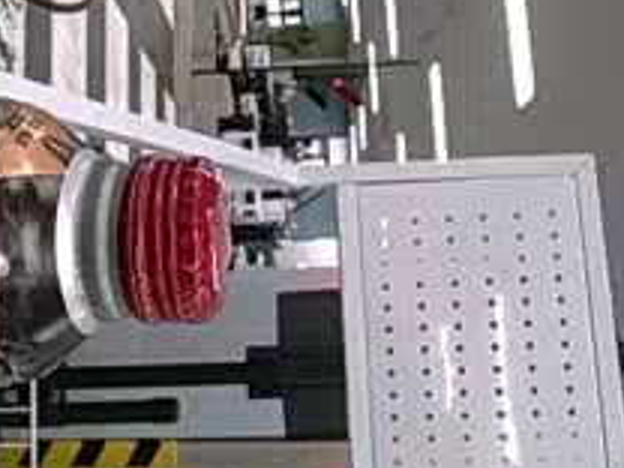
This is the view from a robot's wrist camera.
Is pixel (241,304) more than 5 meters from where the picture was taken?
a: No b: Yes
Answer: a
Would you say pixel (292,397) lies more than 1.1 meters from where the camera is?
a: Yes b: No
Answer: a
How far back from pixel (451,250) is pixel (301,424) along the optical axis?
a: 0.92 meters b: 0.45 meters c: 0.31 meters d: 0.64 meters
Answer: a
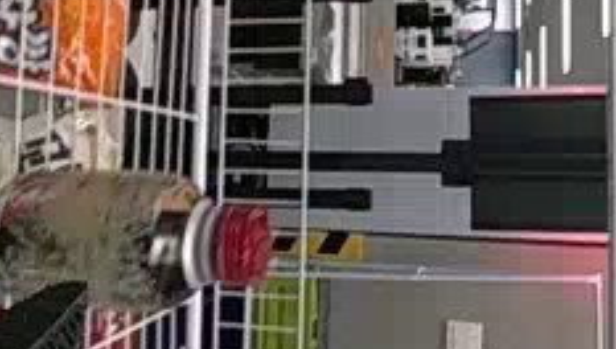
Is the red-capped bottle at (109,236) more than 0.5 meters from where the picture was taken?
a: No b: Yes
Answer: a
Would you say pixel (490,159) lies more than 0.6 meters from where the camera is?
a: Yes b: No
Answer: a
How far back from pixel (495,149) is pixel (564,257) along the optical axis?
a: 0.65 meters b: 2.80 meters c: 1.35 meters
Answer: a
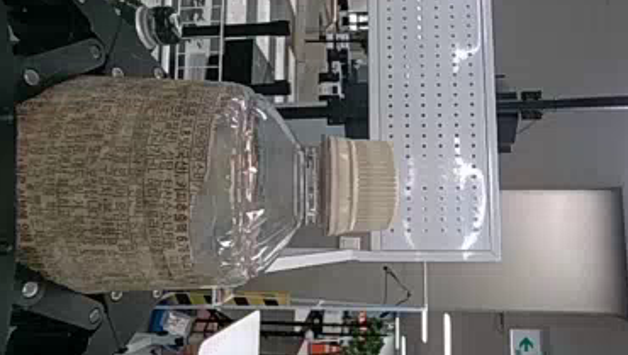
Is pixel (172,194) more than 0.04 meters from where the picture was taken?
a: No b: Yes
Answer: b
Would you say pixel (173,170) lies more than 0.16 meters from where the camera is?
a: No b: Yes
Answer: a
